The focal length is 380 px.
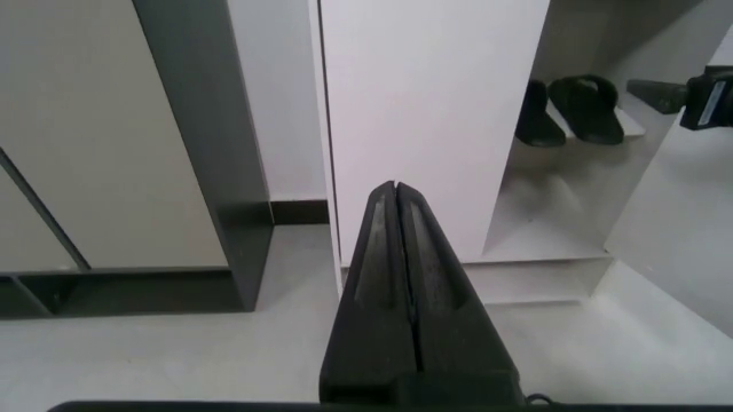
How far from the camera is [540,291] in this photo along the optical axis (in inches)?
25.94

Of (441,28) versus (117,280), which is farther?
(117,280)

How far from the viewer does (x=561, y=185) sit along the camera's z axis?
27.61 inches

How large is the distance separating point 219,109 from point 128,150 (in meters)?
0.14

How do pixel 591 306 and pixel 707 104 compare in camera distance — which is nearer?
pixel 707 104

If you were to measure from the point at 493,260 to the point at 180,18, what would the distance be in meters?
0.53

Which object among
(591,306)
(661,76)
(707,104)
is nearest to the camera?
(707,104)

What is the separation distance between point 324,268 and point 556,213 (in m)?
0.43

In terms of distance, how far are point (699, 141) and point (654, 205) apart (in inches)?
3.83

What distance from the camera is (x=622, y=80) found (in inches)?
21.83

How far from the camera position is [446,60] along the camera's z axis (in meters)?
0.39

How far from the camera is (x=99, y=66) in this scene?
0.38 metres

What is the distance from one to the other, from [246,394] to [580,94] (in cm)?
66.0

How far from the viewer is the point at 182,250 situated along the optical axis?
550 mm

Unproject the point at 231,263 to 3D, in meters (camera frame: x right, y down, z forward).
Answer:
(-0.204, 0.082, 0.572)

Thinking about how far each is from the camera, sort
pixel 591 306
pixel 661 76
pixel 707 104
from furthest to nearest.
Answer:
pixel 591 306
pixel 661 76
pixel 707 104

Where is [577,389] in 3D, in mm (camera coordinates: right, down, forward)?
(321, 272, 562)

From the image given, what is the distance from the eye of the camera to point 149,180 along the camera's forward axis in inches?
18.55

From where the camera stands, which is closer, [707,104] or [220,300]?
[707,104]

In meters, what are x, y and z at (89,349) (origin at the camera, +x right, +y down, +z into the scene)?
(-0.448, 0.228, 0.603)

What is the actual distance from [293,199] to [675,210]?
62.6 centimetres

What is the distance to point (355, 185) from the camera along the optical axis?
483 millimetres

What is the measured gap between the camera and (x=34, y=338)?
61.6cm
